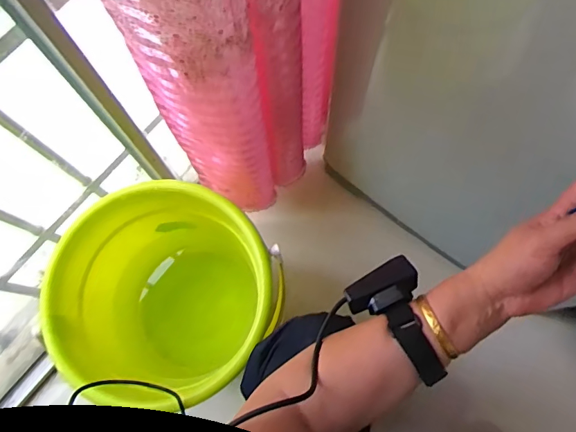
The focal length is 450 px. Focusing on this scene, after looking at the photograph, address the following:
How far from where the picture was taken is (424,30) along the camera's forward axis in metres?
0.822

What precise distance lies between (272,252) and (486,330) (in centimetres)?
32.7

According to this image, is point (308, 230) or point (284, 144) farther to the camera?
point (308, 230)

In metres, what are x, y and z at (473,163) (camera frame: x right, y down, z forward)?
(0.364, -0.102, 0.884)

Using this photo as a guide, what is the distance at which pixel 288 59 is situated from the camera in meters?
0.565

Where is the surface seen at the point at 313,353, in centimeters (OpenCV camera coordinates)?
(2.4, 12.6, 41.2)

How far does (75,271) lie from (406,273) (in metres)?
0.504

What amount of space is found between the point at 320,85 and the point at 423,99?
0.791 ft

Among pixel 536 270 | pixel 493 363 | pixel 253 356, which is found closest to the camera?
pixel 536 270

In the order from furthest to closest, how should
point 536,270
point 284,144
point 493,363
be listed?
point 493,363
point 284,144
point 536,270

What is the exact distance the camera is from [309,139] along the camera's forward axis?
91.8 centimetres

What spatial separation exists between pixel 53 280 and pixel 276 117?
1.274ft

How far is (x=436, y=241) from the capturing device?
91.4cm

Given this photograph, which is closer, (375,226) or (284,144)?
(284,144)

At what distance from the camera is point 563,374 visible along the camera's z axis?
2.851 feet

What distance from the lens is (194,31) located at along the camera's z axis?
1.315ft

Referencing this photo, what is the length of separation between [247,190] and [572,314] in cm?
66.2

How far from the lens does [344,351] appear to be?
396 millimetres

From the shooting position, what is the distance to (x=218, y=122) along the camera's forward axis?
1.879ft

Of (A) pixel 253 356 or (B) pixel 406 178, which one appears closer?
(A) pixel 253 356

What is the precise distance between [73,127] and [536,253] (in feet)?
2.264

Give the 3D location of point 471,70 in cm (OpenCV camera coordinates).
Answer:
(33.8, -26.8, 83.3)

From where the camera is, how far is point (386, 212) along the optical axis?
3.026 feet
